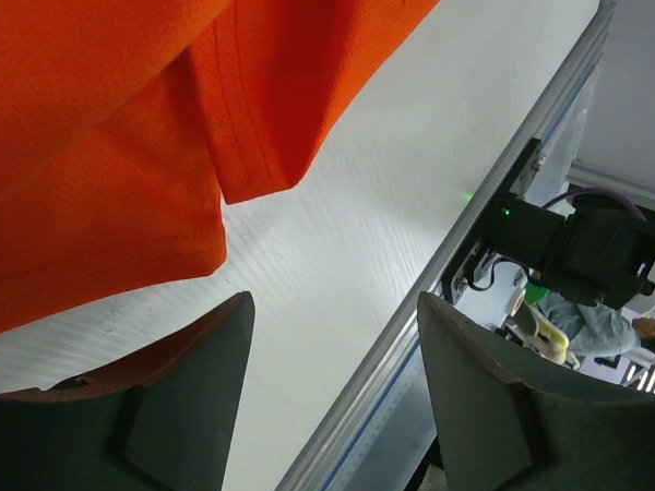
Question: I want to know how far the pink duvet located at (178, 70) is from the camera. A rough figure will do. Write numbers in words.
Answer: Not visible.

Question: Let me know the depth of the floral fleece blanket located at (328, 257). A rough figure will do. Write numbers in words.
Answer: Not in view.

Question: Are the camera and the orange t-shirt located at (117, 124) less than 60 millimetres apart? Reply YES or NO.
Answer: NO.

